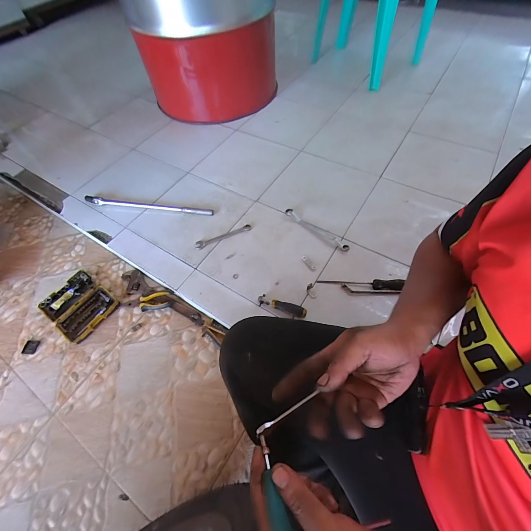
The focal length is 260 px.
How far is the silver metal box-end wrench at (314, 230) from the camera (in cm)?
78.3
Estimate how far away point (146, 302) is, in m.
0.739
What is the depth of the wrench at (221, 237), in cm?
79.5
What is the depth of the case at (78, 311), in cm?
76.1
